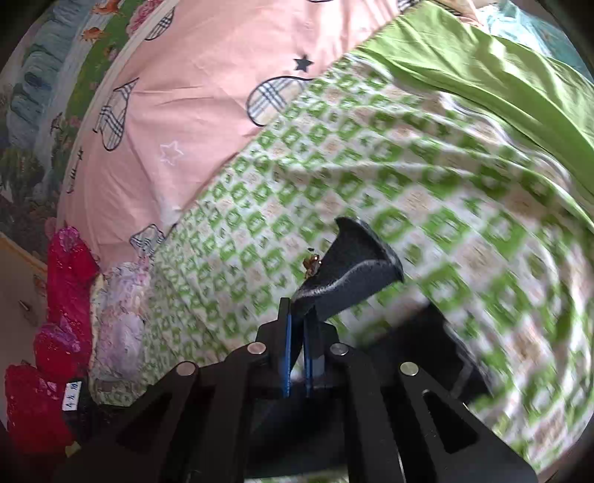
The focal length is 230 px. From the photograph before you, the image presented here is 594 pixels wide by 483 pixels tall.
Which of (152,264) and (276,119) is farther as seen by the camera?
(152,264)

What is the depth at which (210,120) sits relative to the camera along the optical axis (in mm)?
426

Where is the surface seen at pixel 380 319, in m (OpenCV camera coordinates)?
(0.083, 0.072, 0.201)

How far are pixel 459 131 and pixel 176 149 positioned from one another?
537 millimetres

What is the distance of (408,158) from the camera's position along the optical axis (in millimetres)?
240

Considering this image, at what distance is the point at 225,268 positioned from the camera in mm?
418

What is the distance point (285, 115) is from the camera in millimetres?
422

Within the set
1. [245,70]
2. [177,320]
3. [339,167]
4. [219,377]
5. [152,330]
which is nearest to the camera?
[219,377]

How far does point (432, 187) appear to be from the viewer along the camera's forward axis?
0.704ft

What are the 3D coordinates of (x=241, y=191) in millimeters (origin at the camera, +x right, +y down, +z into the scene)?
(-110, -110, 458)

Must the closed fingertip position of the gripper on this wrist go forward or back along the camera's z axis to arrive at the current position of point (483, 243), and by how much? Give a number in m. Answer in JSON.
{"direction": "forward", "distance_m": 0.026}

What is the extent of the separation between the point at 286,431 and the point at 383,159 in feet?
1.172

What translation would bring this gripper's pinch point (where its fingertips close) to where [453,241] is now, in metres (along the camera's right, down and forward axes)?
(0.150, -0.040, 0.049)

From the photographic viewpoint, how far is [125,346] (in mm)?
497

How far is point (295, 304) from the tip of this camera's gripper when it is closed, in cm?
2.1

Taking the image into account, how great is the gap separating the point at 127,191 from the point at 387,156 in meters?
0.613

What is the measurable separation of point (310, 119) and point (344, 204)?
0.209 m

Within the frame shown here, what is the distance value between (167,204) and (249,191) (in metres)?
0.242

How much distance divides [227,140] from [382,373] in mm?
523

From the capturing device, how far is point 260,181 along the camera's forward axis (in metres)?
0.439

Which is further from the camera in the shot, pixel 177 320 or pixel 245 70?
pixel 177 320

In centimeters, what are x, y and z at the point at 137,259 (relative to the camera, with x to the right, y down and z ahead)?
(-54.9, 5.0, 65.9)

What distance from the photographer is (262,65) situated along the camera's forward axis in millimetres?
369

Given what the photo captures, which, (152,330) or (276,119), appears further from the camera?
(152,330)

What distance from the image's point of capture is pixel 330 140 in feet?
1.161

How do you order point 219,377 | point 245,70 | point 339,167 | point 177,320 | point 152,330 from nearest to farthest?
point 219,377, point 339,167, point 245,70, point 177,320, point 152,330

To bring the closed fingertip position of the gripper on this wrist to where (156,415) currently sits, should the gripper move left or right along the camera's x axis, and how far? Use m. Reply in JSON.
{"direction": "left", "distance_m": 0.043}
